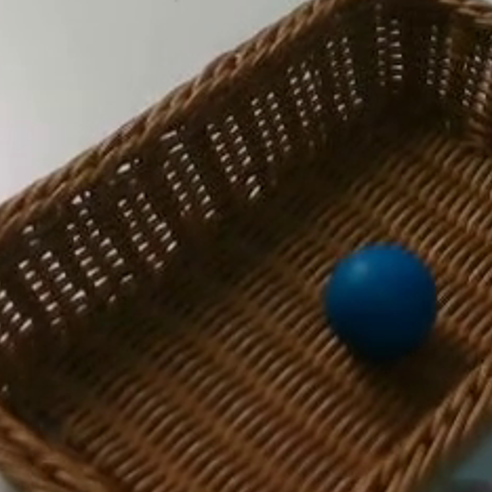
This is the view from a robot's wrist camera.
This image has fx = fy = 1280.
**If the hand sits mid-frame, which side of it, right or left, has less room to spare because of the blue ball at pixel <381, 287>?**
right

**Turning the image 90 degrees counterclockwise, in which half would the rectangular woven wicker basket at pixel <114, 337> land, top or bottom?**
bottom

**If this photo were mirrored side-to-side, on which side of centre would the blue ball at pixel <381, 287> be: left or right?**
left

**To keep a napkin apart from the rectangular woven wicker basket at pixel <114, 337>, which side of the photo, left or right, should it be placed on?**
right

